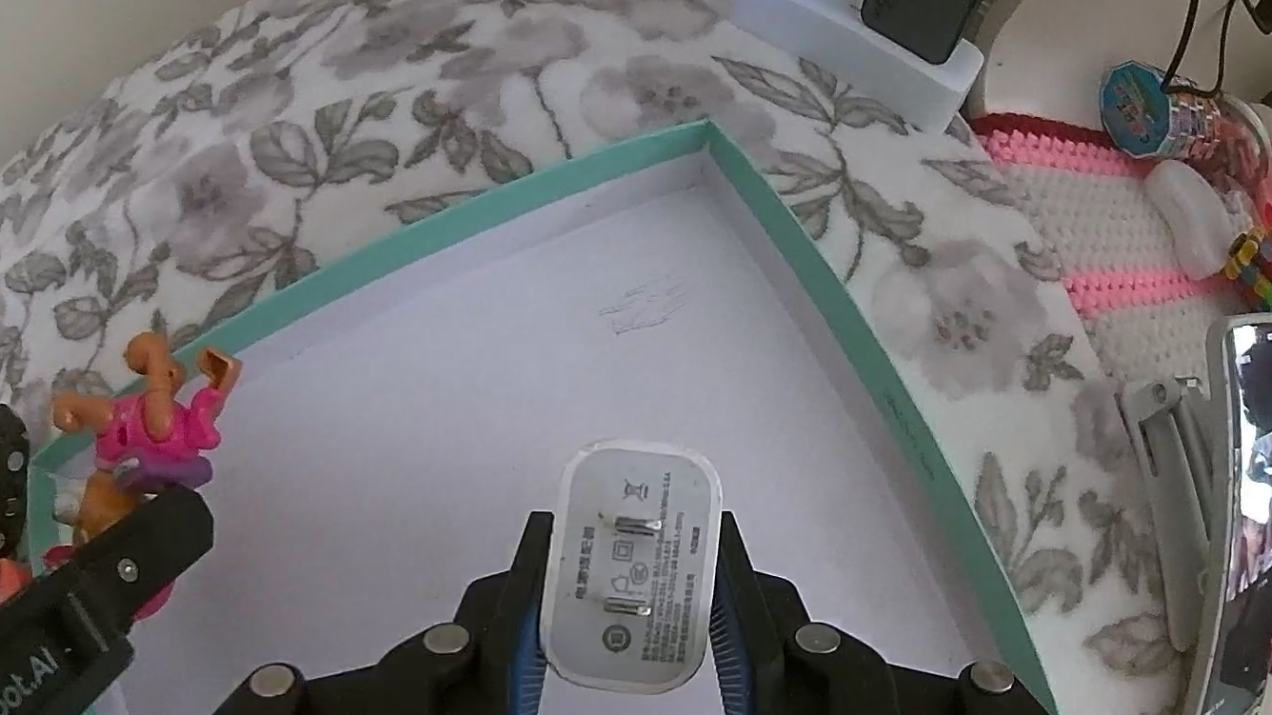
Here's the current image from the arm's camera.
How far away does the pup sit from the point where this was shot (inches)?
Answer: Its depth is about 4.1 inches.
Give me the width of the white charger plug, please. (in inches)
Answer: roughly 1.1 inches
Find the distance between the white charger plug and the camera. (in inches)
Answer: 3.5 inches or so.
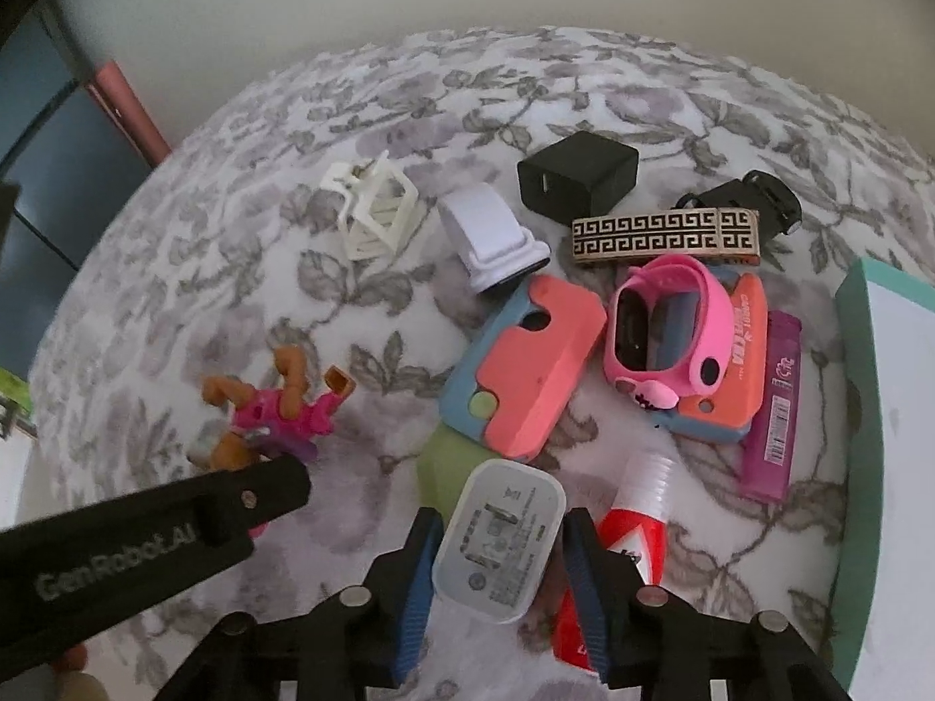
How far away does the white charger sit from the point where this was shot (inches)?
Answer: Its depth is about 3.9 inches.
Give me the width of the white charger, please. (in inches)
Answer: roughly 1.0 inches
